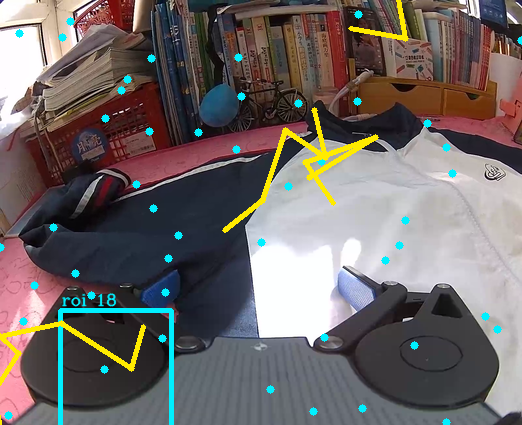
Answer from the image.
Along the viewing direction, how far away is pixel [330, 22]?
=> approx. 13.7 inches
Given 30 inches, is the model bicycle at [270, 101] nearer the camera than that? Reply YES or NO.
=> YES
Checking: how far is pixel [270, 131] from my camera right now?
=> approx. 16.4 inches
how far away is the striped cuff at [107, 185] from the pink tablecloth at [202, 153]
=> approx. 6.6 inches
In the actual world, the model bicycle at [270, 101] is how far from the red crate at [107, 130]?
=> approx. 13.0 inches
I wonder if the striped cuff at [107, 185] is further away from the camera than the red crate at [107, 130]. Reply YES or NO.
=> NO
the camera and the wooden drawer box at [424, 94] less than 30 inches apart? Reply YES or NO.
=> YES
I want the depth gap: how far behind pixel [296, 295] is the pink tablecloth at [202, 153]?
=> approx. 9.8 inches
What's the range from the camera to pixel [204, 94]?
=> approx. 16.0 inches
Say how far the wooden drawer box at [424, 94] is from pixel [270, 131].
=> approx. 14.5 inches
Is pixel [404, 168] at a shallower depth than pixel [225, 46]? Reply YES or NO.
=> YES
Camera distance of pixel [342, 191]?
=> approx. 8.4 inches
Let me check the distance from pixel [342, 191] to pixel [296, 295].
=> approx. 4.5 inches
